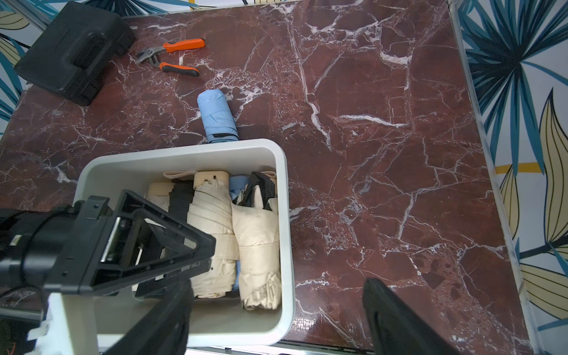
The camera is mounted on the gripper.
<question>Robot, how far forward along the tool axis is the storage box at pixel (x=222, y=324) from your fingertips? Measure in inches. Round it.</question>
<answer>~3in</answer>
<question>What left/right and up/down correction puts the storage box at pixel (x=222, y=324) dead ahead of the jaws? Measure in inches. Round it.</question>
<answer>left: 3in, down: 6in</answer>
